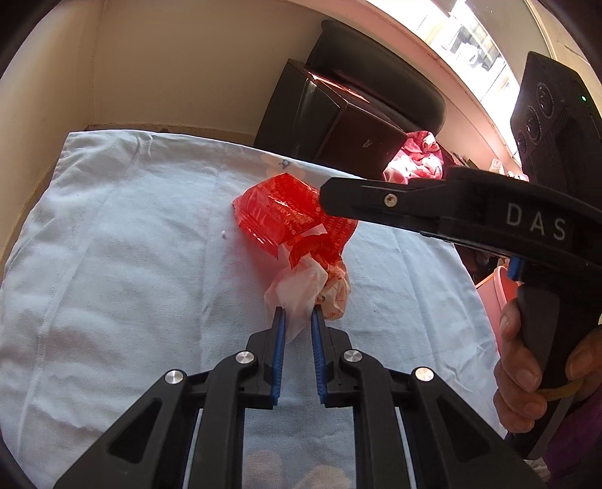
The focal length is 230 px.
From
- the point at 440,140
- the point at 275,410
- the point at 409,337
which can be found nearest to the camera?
the point at 275,410

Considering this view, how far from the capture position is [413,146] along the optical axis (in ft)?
2.816

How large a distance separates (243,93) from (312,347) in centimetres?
114.1

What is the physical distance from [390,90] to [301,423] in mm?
1160

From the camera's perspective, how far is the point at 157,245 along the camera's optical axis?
0.137m

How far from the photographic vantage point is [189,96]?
31.93 inches

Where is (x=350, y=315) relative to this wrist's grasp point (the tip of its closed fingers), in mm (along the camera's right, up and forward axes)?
(40, -11, 41)

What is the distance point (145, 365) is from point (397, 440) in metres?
0.120

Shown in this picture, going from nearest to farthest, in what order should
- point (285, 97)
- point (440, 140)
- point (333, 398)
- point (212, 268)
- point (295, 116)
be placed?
point (333, 398), point (212, 268), point (295, 116), point (285, 97), point (440, 140)

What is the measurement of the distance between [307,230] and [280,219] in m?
0.017

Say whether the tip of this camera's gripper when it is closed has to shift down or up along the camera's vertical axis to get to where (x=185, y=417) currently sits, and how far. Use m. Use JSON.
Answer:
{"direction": "down", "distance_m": 0.018}

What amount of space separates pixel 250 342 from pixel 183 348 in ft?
0.157

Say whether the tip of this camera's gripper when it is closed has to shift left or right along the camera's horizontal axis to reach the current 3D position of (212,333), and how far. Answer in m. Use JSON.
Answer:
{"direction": "left", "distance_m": 0.050}

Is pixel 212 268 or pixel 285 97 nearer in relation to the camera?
pixel 212 268

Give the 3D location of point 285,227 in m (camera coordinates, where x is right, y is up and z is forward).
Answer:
(-0.008, 0.016, 0.131)

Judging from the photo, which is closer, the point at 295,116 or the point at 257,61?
the point at 295,116

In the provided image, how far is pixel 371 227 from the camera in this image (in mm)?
251

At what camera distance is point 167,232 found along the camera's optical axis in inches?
5.72

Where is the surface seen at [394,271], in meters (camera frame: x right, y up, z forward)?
(0.098, -0.017, 0.225)

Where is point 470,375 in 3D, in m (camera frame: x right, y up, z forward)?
(0.193, -0.136, 0.181)

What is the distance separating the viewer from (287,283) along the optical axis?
12.6 cm

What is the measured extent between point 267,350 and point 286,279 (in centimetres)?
4.9

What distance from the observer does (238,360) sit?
7.7cm

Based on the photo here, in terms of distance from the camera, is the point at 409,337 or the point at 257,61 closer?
the point at 409,337

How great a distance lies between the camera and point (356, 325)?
6.61 inches

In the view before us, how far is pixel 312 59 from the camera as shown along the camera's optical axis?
0.676 m

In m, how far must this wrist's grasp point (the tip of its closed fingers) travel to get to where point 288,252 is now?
0.037
